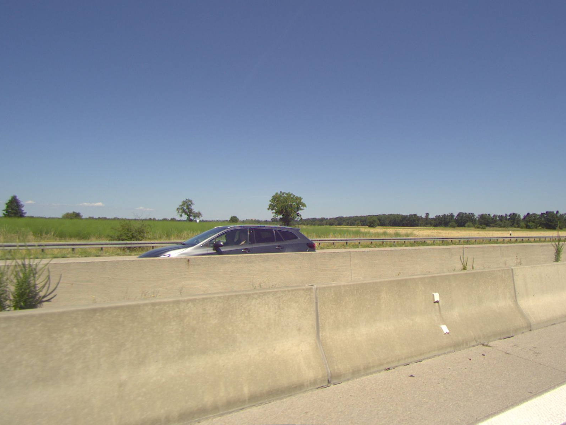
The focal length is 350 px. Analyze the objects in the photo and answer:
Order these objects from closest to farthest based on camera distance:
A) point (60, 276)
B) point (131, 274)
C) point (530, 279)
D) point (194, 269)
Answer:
point (60, 276), point (131, 274), point (194, 269), point (530, 279)

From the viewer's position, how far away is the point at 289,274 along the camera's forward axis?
575 centimetres

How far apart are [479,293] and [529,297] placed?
4.01 ft

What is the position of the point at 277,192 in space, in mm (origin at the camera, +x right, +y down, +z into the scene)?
(-1184, -3895, 70750)

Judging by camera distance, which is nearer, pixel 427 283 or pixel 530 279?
pixel 427 283

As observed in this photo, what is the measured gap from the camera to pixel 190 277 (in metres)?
4.99

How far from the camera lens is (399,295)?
3.93 m

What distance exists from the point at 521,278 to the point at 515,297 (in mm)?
368

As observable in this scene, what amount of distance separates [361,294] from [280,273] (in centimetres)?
226

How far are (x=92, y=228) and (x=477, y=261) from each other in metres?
27.8

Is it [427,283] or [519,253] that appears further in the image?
[519,253]

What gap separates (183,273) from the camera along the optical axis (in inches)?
194

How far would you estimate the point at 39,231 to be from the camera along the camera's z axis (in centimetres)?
2625

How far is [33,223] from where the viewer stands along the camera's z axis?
31.0 metres

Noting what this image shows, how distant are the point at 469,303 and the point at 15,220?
3625 centimetres

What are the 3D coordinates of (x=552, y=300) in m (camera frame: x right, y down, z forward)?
(4.28, 1.35, 5.45)

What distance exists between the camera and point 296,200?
71.3 meters

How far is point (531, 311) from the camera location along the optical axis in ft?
16.4

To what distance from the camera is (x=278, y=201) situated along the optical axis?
226 ft

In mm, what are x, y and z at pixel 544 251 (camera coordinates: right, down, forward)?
(7675, 1114, 10053)

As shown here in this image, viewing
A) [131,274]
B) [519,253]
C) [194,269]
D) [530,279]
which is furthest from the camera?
[519,253]

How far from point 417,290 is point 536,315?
240cm

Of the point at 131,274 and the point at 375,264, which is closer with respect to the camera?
the point at 131,274
